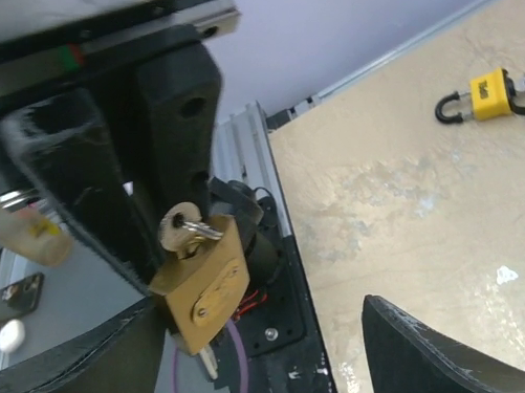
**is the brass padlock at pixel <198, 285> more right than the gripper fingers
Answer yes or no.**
no

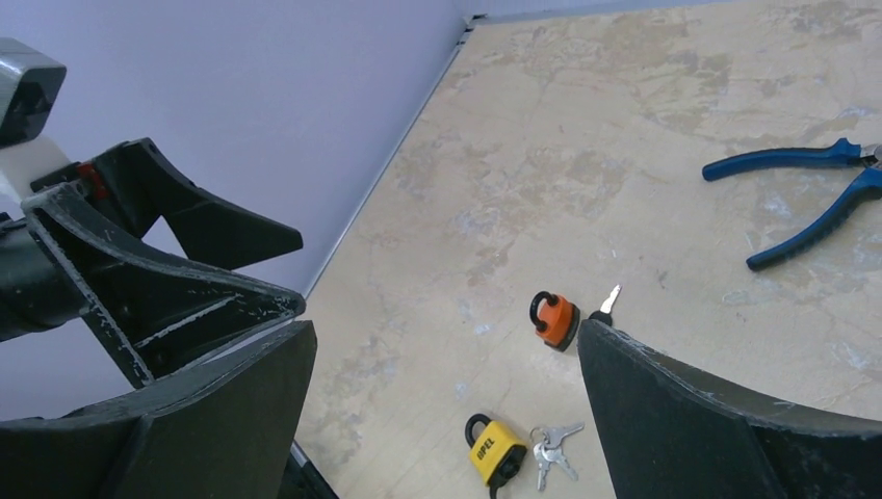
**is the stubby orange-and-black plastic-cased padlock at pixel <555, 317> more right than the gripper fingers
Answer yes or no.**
yes

